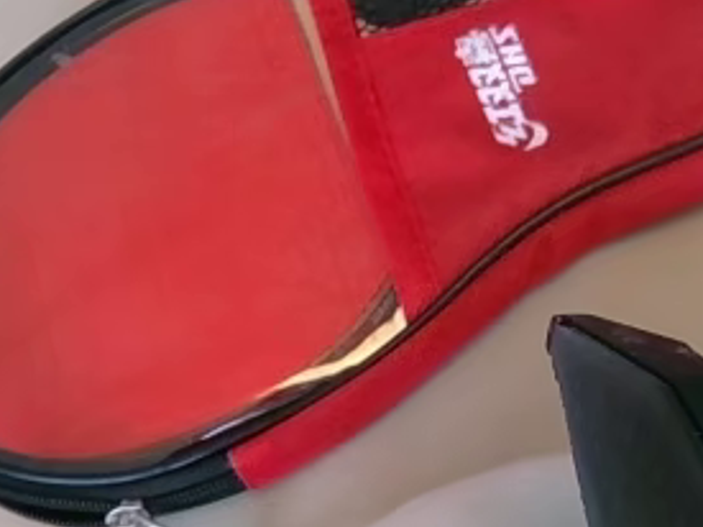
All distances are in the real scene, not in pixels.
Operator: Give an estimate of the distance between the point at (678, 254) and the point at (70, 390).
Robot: 162 mm.
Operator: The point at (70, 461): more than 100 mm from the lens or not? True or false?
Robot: True.
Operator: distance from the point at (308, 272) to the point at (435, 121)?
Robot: 53 mm.
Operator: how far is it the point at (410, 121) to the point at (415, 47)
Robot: 24 mm.
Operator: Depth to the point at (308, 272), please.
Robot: 271 mm.
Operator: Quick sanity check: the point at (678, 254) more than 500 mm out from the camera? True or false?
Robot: False.
